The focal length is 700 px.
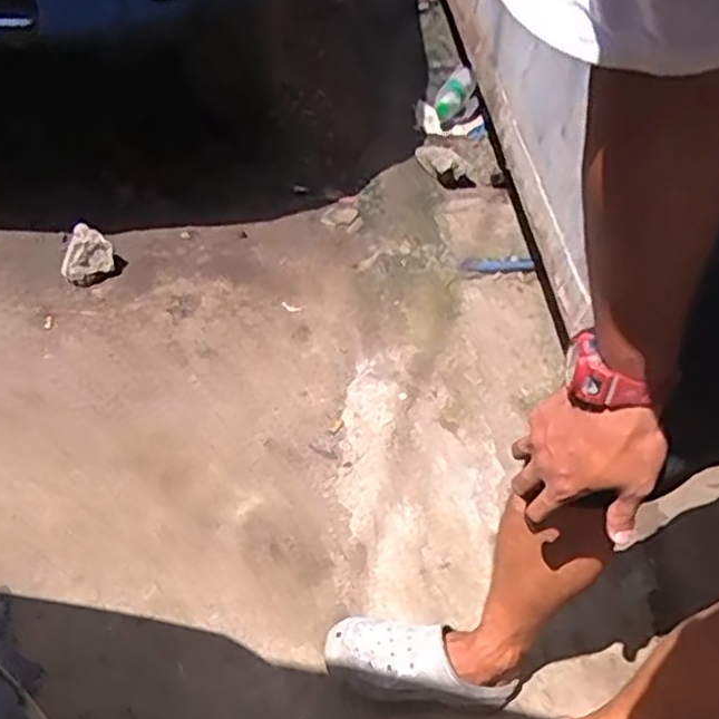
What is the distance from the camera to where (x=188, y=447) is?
1228 mm

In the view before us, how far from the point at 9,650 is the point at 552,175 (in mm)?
1233

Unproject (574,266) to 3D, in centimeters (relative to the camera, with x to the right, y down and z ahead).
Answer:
(35.0, -14.2, 129.6)

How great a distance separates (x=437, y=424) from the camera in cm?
133.5

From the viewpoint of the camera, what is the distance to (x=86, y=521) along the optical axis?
1.080m

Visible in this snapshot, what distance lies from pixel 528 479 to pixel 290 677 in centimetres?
50.2

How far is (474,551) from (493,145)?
4.204 ft

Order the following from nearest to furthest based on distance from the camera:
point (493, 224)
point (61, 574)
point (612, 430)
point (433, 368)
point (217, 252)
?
point (612, 430) → point (61, 574) → point (433, 368) → point (217, 252) → point (493, 224)

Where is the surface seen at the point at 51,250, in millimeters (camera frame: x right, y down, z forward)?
(-707, -248, 1595)

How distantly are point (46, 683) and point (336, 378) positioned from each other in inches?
30.69

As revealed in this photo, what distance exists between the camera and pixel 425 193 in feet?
6.253

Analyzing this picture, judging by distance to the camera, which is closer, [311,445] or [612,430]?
[612,430]

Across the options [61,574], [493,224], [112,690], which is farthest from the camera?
[493,224]

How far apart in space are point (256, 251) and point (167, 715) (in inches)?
43.16

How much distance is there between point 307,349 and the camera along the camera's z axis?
145.9 centimetres

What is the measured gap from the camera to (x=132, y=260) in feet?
5.148

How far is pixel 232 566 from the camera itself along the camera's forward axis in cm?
105.9

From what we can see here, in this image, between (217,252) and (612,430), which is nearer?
(612,430)

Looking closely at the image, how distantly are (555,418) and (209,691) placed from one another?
2.012 ft

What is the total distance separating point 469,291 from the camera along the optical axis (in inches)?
65.43

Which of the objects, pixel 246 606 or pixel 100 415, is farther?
pixel 100 415

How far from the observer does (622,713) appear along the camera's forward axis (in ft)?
2.610

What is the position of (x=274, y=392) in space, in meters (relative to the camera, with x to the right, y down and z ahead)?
(-0.167, 0.067, 1.352)
